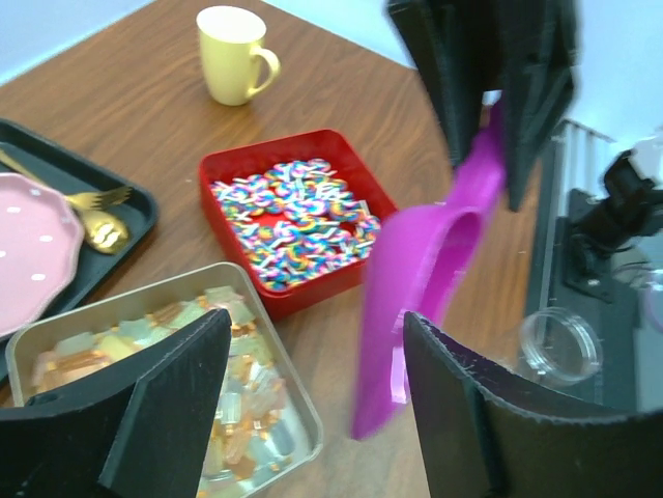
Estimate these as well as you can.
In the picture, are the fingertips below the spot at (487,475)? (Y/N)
N

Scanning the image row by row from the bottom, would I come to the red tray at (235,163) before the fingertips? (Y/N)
N

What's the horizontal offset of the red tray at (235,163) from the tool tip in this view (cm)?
left 11 cm

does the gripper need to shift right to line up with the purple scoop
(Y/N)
Y

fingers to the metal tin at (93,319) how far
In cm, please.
28 cm

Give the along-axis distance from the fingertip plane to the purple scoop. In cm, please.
4 cm

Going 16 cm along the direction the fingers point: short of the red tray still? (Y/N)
Y

